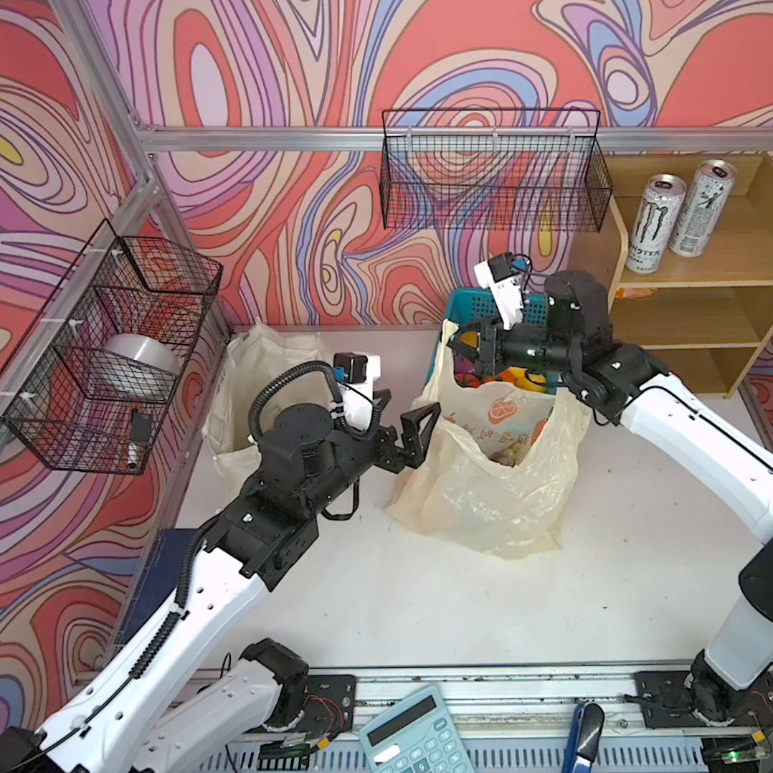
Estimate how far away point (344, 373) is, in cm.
58.1
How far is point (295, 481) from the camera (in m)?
0.51
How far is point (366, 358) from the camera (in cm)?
59.4
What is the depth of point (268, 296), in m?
1.21
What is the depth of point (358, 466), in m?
0.59
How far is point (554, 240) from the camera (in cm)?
112.8
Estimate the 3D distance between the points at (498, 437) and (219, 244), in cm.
71.0
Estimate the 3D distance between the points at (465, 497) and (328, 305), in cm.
65.1
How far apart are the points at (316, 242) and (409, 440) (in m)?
0.66
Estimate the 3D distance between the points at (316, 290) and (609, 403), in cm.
82.1
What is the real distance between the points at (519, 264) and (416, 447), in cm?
25.7
